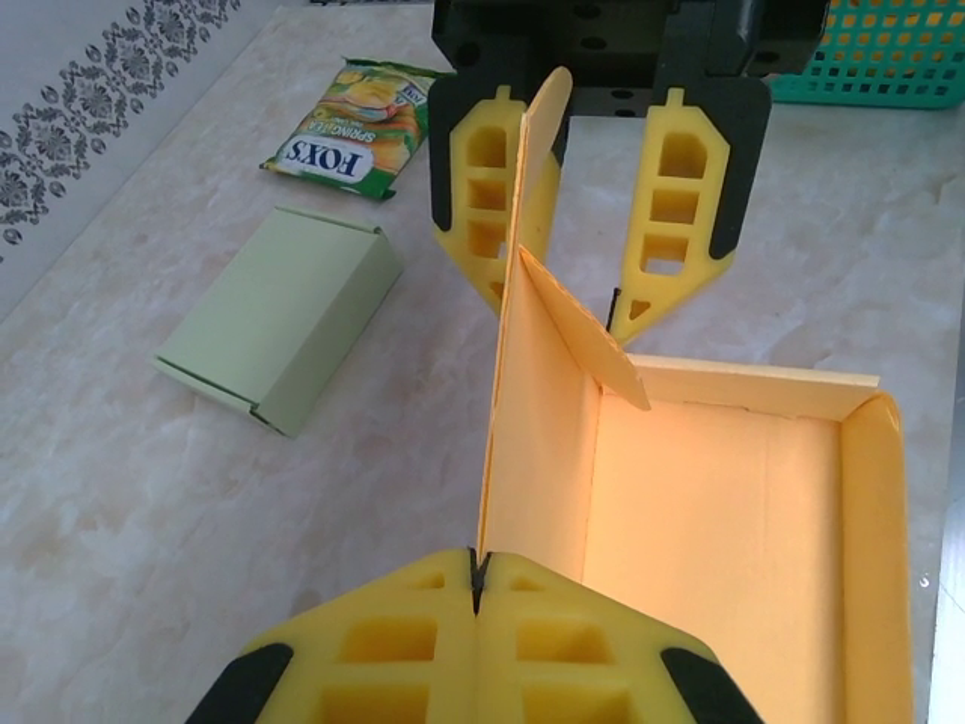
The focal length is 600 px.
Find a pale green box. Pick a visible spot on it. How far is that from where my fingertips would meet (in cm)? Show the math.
Where the fingertips would meet: at (477, 583), depth: about 9.4 cm
Pale green box: at (279, 320), depth: about 38.8 cm
Forward = object depth - fingertip depth = 38.8 - 9.4 = 29.4 cm
Right of the fingertips: about -12.7 cm
Down from the fingertips: about -6.5 cm
Total distance = sqrt(forward^2 + right^2 + down^2) = sqrt(29.4^2 + (-12.7)^2 + (-6.5)^2) = 32.7 cm
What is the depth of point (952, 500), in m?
0.274
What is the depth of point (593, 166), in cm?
44.7
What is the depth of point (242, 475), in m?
0.382
